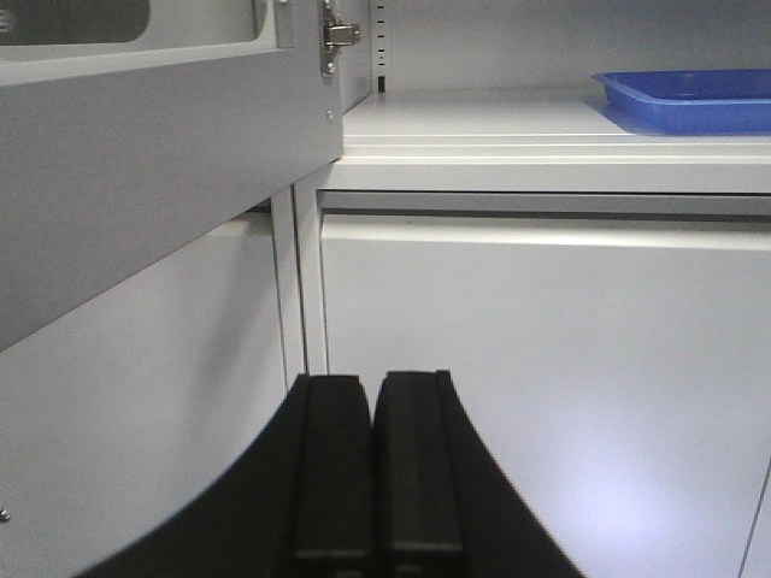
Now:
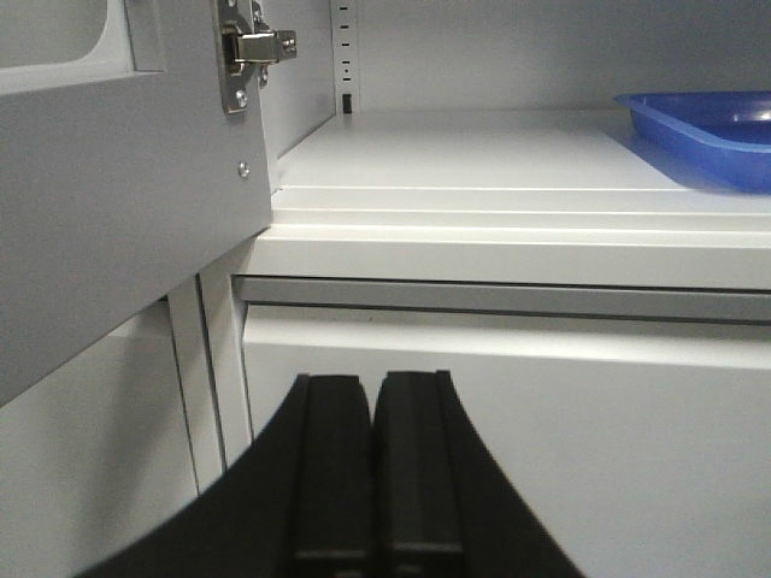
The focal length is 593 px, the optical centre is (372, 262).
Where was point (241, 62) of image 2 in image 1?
[330, 44]
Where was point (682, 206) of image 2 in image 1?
[622, 143]
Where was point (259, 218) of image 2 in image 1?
[336, 150]
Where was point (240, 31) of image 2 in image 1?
[331, 25]
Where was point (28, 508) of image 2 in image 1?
[154, 372]
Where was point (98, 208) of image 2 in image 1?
[270, 121]
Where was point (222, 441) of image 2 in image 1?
[303, 312]
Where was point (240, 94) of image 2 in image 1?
[330, 65]
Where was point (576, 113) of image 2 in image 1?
[567, 92]
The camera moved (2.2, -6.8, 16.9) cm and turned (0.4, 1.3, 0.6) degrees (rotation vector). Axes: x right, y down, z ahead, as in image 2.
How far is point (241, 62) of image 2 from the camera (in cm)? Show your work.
Same point in image 1: (330, 44)
Lens distortion: small
Without the rotation = (330, 44) rotated by (-0.4, -1.3, -0.6) degrees = (314, 49)
Shift in x = 314 - 241 = 73 px
Pixels from centre = 314 - 372 = -58 px
Depth = (focal length * move right - pixels from centre * move ahead) / shift = (593 * 2.2 - (-58) * 16.9) / 73 = (1304.6 - (-980.2)) / 73 = 2284.8 / 73 = 31.3 cm
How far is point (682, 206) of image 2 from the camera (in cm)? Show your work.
Same point in image 1: (622, 143)
Lens distortion: small
Without the rotation = (622, 143) rotated by (-0.4, -1.3, -0.6) degrees = (605, 146)
Shift in x = 605 - 682 = -77 px
Pixels from centre = 605 - 372 = 233 px
Depth = (focal length * move right - pixels from centre * move ahead) / shift = (593 * 2.2 - 233 * 16.9) / (-77) = (1304.6 - 3937.7) / (-77) = -2633.1 / (-77) = 34.2 cm
